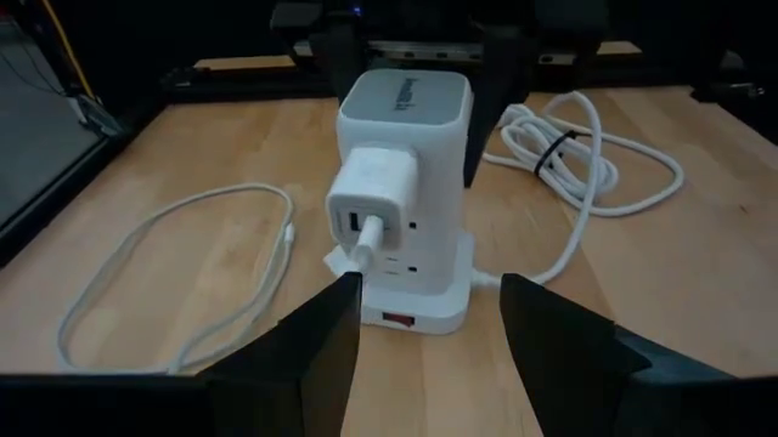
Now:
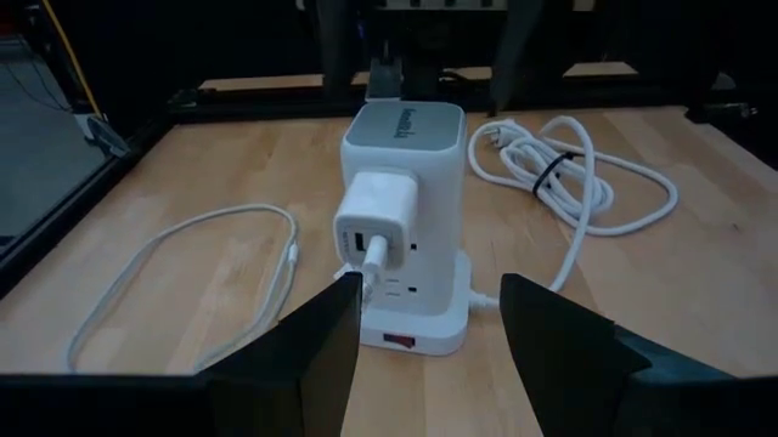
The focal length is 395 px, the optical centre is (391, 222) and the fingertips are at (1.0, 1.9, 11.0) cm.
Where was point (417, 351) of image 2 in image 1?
[416, 330]
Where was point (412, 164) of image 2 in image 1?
[412, 139]
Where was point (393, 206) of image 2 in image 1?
[390, 185]
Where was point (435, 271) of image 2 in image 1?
[436, 250]
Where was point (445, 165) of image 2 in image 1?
[446, 140]
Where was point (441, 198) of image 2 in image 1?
[442, 175]
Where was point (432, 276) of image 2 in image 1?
[432, 255]
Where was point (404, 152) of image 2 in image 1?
[403, 126]
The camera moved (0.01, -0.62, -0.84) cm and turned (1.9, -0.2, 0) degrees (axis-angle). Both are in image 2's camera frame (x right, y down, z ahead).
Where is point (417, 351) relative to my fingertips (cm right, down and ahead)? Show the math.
Match in image 1: (416, 330)
Lens distortion: small
Corrected for the turn = (416, 330) rotated by (-1.9, 0.2, 0) degrees = (418, 344)
Disparity in y = 344 - 351 = -7 px, too small to triangulate
Depth ≈ 25.8 cm
Right of the camera = (x - centre x) · depth / focal length = (417 - 391) · 25.8 / 395 = 1.7 cm
Down from the camera = (y - centre y) · depth / focal length = (351 - 222) · 25.8 / 395 = 8.4 cm
Offset = (right, down, depth) - fingertips = (1.7, 8.4, 25.8) - (1.0, 1.9, 11.0) = (0.7, 6.5, 14.8) cm
Between the fingers? no
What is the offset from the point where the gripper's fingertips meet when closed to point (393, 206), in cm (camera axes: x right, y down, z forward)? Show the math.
Match in image 1: (390, 185)
Lens distortion: small
Corrected for the turn = (390, 185) rotated by (-1.9, 0.2, 0) degrees = (391, 198)
Disparity in y = 198 - 206 = -8 px, too small to triangulate
Depth ≈ 16.0 cm
Right of the camera = (x - centre x) · depth / focal length = (393 - 391) · 16.0 / 395 = 0.1 cm
Down from the camera = (y - centre y) · depth / focal length = (206 - 222) · 16.0 / 395 = -0.6 cm
Offset = (right, down, depth) - fingertips = (0.1, -0.6, 16.0) - (1.0, 1.9, 11.0) = (-0.9, -2.5, 5.0) cm
Between the fingers? no
